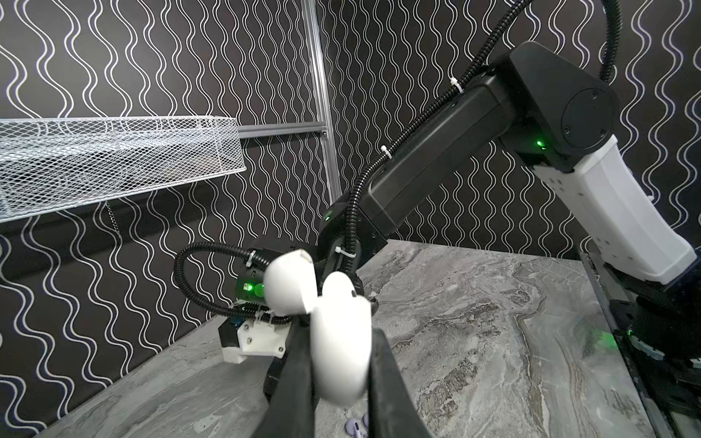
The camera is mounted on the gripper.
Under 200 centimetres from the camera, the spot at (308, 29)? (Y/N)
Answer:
Y
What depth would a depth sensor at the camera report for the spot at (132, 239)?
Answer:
Its depth is about 49.3 centimetres.
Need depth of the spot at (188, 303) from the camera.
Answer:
Estimated at 57.3 centimetres.
